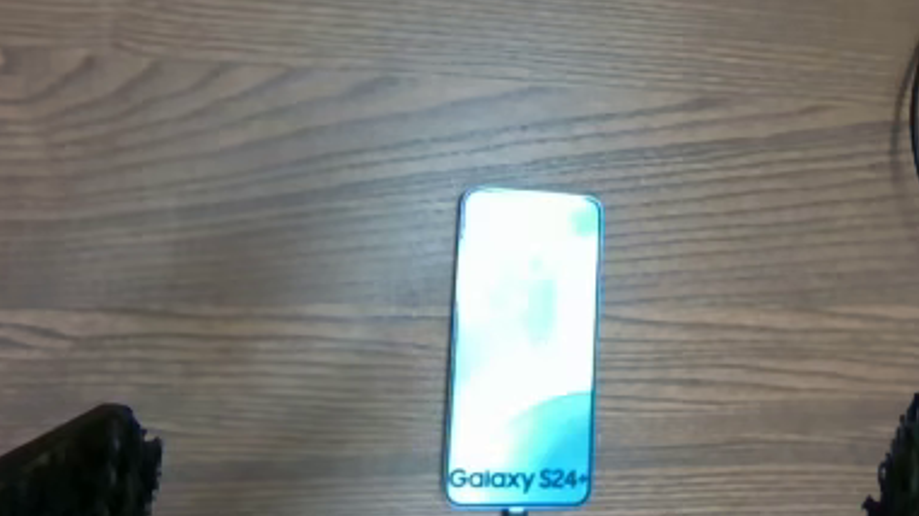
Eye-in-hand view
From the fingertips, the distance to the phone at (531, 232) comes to 31.5 centimetres.
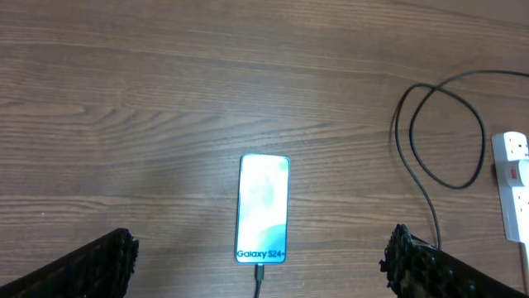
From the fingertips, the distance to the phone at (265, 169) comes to 31.5 centimetres.
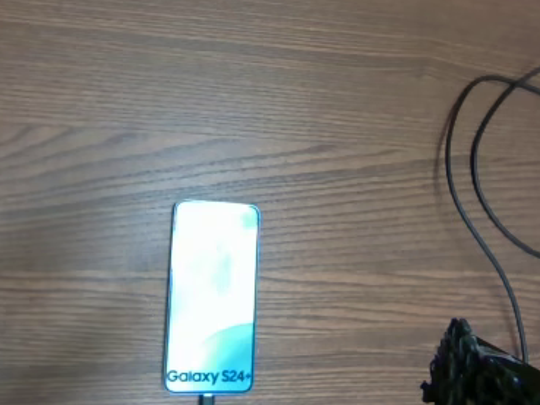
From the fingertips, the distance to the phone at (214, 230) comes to 31.6 centimetres.
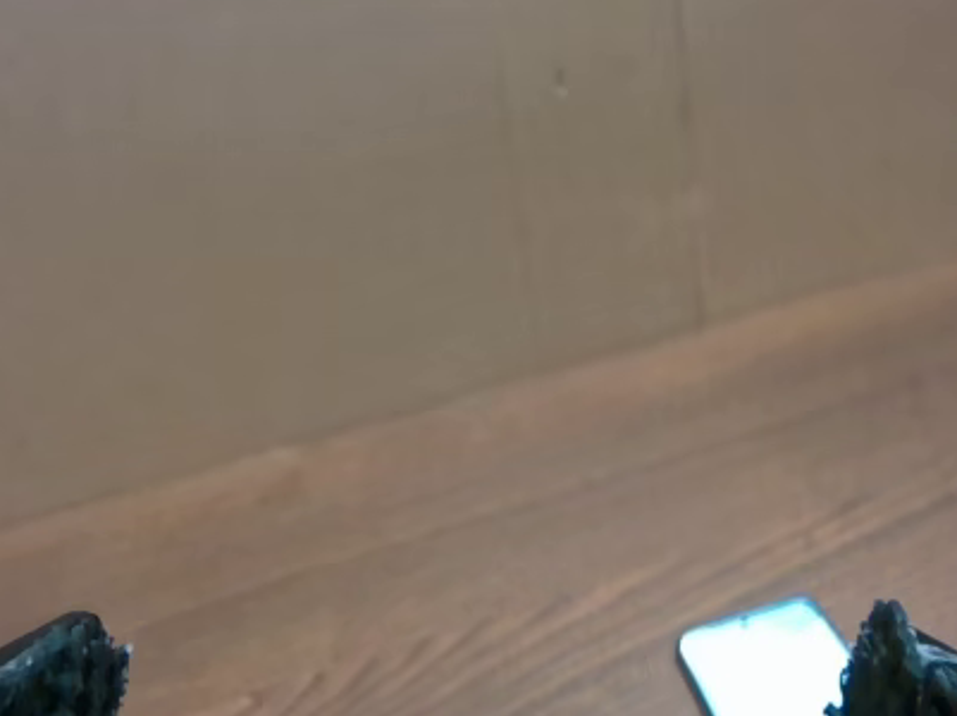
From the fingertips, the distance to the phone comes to 32.8 centimetres.
